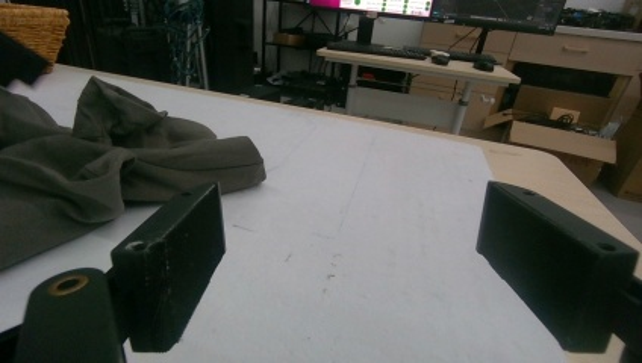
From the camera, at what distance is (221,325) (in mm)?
149

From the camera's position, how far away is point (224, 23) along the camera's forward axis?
2.24 metres

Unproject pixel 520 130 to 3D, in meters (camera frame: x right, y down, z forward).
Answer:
(1.160, -0.291, 1.902)

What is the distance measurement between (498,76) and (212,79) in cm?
193.7

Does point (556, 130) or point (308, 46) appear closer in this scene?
point (556, 130)

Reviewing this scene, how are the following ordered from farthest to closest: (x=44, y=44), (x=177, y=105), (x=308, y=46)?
(x=308, y=46), (x=44, y=44), (x=177, y=105)

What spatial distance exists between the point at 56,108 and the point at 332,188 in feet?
1.11

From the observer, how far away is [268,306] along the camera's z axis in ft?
0.53

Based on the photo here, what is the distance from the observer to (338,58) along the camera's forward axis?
1.33 m

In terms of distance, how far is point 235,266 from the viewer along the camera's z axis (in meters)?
0.18

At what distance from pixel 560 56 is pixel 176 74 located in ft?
8.08

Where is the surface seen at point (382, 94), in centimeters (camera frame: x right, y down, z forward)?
(33.0, -46.2, 175.9)

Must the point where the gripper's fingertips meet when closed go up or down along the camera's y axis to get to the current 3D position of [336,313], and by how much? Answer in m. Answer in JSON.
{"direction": "down", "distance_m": 0.059}

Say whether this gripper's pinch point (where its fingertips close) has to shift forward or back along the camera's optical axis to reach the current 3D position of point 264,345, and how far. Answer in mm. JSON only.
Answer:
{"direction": "forward", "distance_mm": 30}

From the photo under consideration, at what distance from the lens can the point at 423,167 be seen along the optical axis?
32.7cm

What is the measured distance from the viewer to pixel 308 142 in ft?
1.16

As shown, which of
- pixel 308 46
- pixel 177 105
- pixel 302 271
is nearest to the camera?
pixel 302 271

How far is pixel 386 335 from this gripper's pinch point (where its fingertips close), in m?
0.08

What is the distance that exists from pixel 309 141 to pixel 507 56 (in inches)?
91.15

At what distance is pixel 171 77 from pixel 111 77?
1811mm

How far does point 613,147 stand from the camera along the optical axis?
1840 mm

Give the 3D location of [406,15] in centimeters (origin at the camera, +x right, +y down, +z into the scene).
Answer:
(40.1, -77.2, 153.0)

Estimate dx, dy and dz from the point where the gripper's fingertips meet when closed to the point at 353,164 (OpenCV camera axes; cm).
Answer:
(2.3, -2.3, 20.6)

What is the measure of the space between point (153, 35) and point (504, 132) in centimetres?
225.5

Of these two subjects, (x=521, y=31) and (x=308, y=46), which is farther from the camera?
(x=308, y=46)

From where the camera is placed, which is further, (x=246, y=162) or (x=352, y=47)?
(x=352, y=47)

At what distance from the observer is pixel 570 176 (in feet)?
1.29
